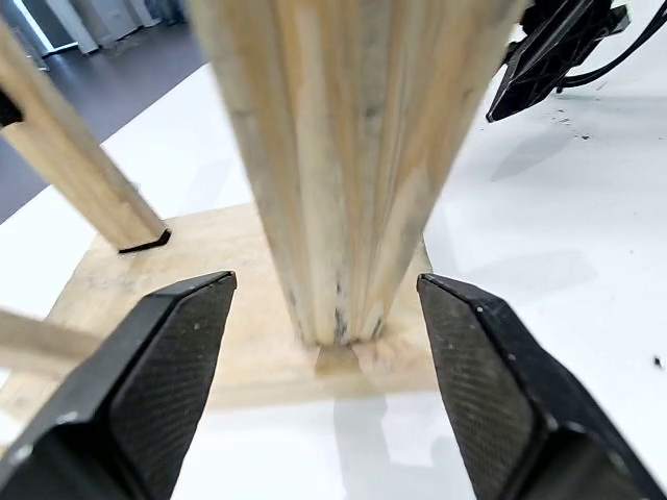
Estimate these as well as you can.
Prompt: depth from camera for the spot at pixel (306, 366)
I need it in meters. Reply in plain English.
Response: Its depth is about 0.146 m.

Prompt: What's the depth to the spot at pixel (397, 472), in meters? Reply in plain English.
Response: Estimated at 0.128 m.

Prompt: How far does the spot at pixel (521, 57) lie from the point of view of this shot, in meters? Reply in plain English.
Response: Maybe 0.163 m.

Prompt: Work out how far the spot at pixel (232, 243) is from the camera's viewpoint. I need it in meters. Reply in plain English.
Response: 0.205 m.

Prompt: Find the distance between the spot at pixel (347, 335) and the camera. I need it in meters. Reply in plain English.
Response: The camera is 0.141 m from the spot at pixel (347, 335).

Prompt: Could you tell me how far apart the spot at pixel (397, 472) and the spot at pixel (232, 243) really are, in meters? Reply in plain English.
Response: Just about 0.155 m.

Prompt: So how far away from us is the spot at pixel (409, 473) in this picture, in meters? Reply in plain English.
Response: I'd say 0.127 m.

Prompt: Compute the norm of the vector from the spot at pixel (521, 57) to the spot at pixel (409, 473). I need it in meters. Reply in plain English.
Response: About 0.206 m apart.

